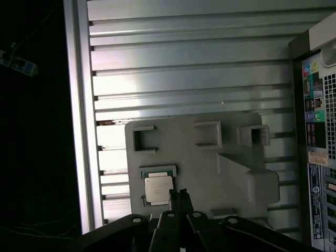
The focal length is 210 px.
I want to know how far the cpu located at (x=159, y=189) is from the grey fixture plate located at (x=210, y=157).
[A] 138mm
[B] 94mm
[B]
How far from the camera would you say the cpu located at (x=159, y=189) is?
[A] 2989mm
[B] 314mm
[C] 665mm
[D] 1410mm
[B]
The grey fixture plate located at (x=210, y=157) — depth?
[A] 180mm
[B] 328mm
[B]
How far from the surface at (x=273, y=205) is the surface at (x=250, y=117)?
[A] 151mm
[B] 69mm
[C] 331mm
[A]
